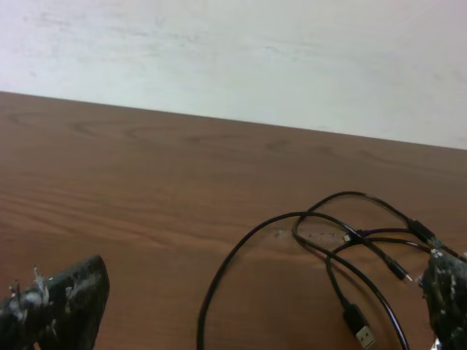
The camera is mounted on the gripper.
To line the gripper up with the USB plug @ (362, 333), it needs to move 3.3 in right.
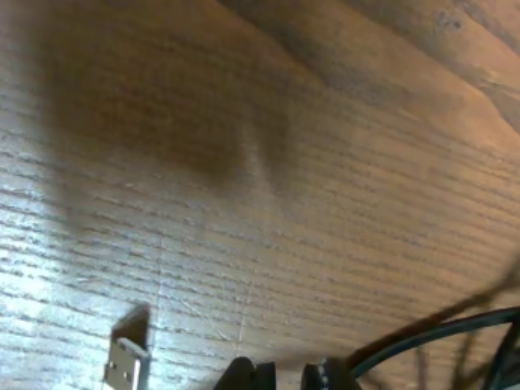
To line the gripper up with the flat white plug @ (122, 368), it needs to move 1.8 in left.
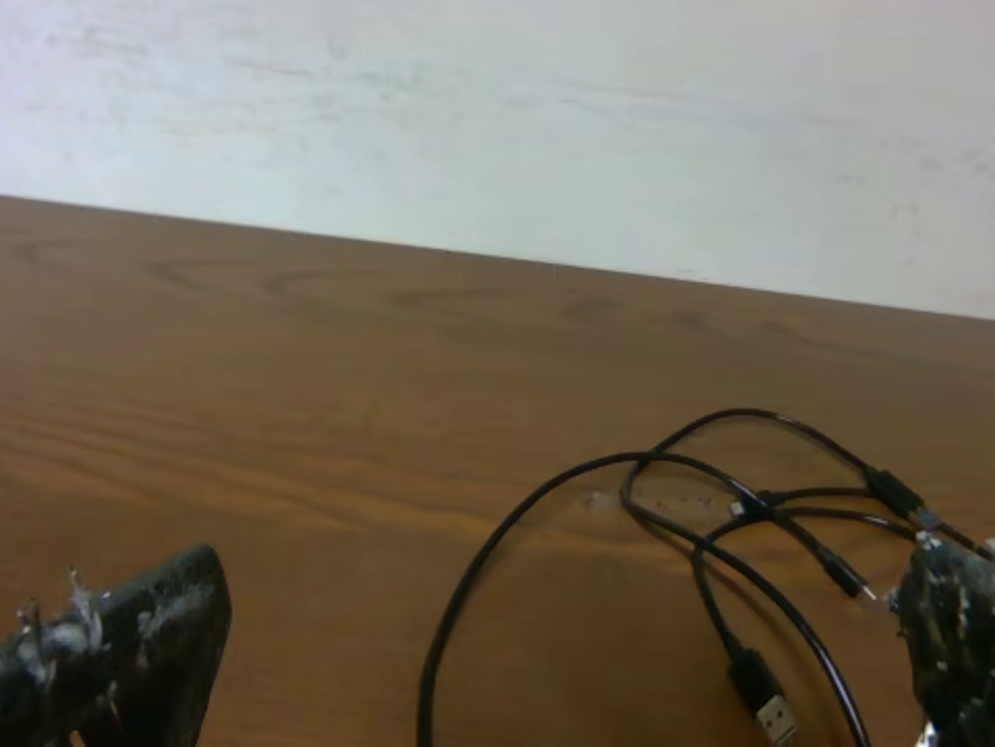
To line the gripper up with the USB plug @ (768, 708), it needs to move 3.2 in right.
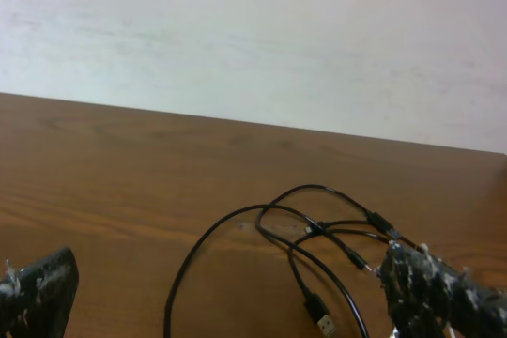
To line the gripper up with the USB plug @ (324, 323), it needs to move 3.3 in right.
